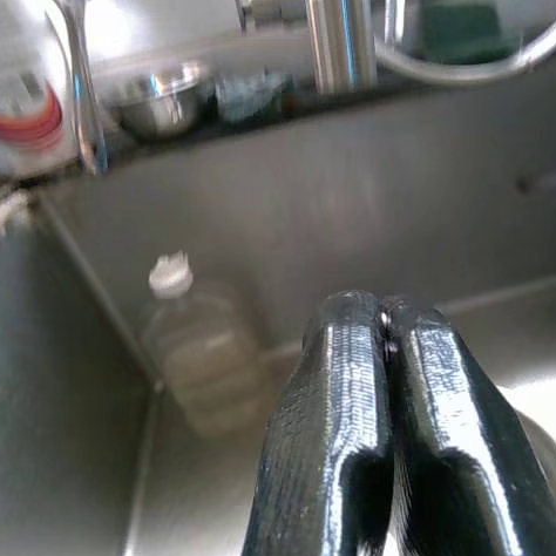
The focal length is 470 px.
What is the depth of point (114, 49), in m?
0.332
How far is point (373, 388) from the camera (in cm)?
6.3
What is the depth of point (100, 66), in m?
0.334
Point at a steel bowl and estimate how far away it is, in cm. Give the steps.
Location: (156, 107)
Edge pixels: (115, 119), (204, 93)
Apparent size = √((204 - 115)² + (119 - 93)²) = 93 px
Actual size ≈ 6.3 cm
Depth = focal length · actual size / apparent size = 470 · 6.3 / 93 = 31.8 cm
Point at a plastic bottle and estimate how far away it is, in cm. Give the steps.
Location: (201, 344)
Edge pixels: (158, 366), (243, 320)
Apparent size = √((243 - 158)² + (366 - 320)²) = 97 px
Actual size ≈ 7.2 cm
Depth = focal length · actual size / apparent size = 470 · 7.2 / 97 = 34.9 cm
